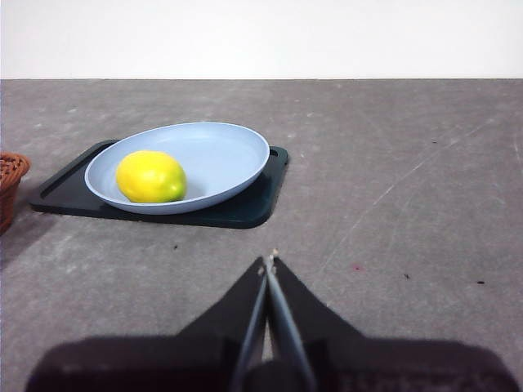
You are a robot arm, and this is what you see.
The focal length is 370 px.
From the camera's view, does the lemon sit to the right or to the left of the basket at (15,163)?
right
Quick check: is the lemon more than 5 cm wide? (Y/N)
Y
Looking through the camera, how would the plate at (222,157) have to move, left/right, up/down and forward/back, to end up at the basket at (15,163)? In centimeters, please.
left: 18.6 cm, down: 1.7 cm and back: 9.9 cm
